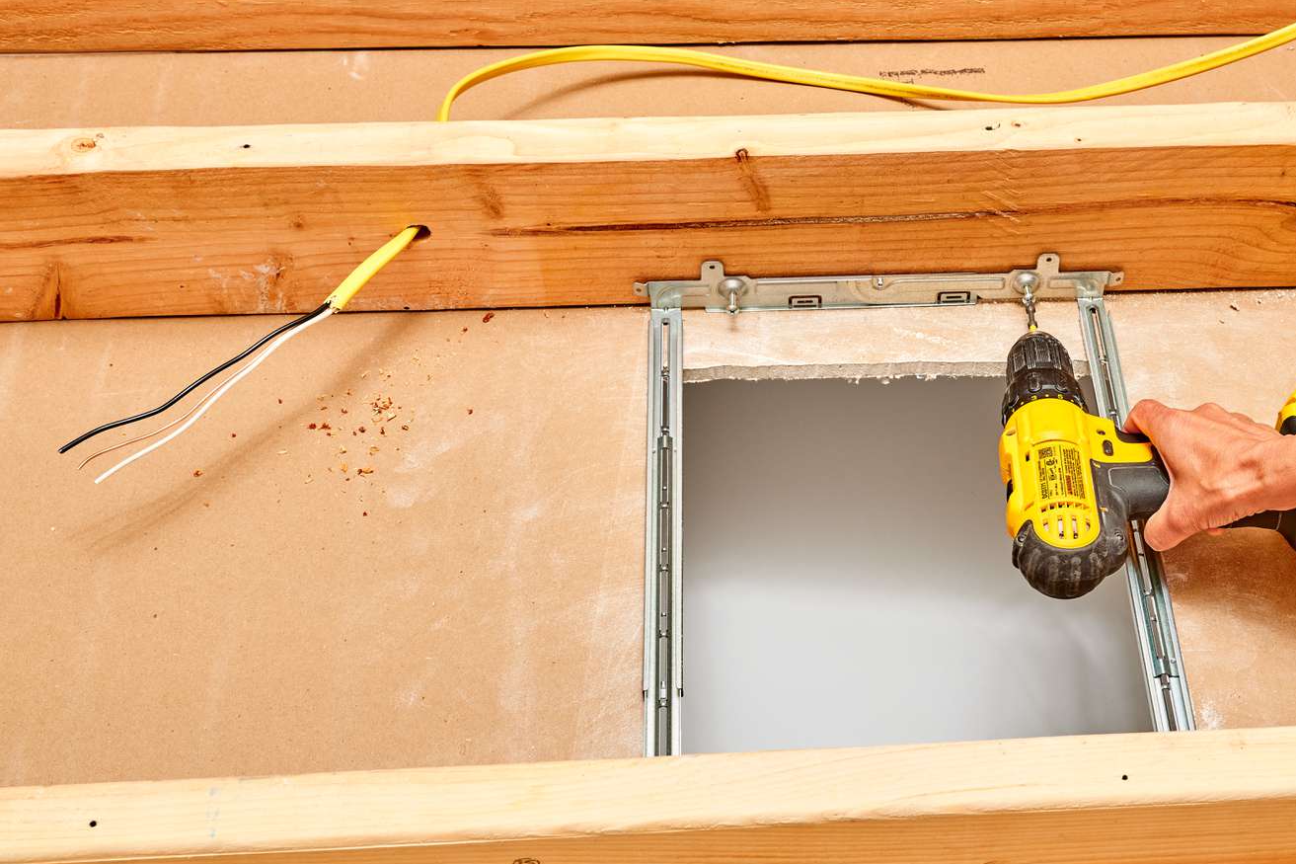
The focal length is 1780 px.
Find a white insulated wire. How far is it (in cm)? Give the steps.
Pixel: (218, 395)
Endpoints: (94, 480), (334, 312)
Span in the image = √((334 - 94)² + (480 - 312)²) = 293 px
Physical span ≈ 15.1 cm
Distance from the camera = focal length × physical span / span in the image = 1780 × 15.1 / 293 = 91.7 cm
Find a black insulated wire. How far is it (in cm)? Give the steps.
Pixel: (195, 383)
Endpoints: (59, 454), (329, 306)
Span in the image = √((329 - 59)² + (454 - 306)²) = 308 px
Physical span ≈ 15.2 cm
Distance from the camera = focal length × physical span / span in the image = 1780 × 15.2 / 308 = 87.8 cm
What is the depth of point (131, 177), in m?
0.869
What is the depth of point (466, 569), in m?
0.883
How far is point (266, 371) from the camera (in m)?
0.947
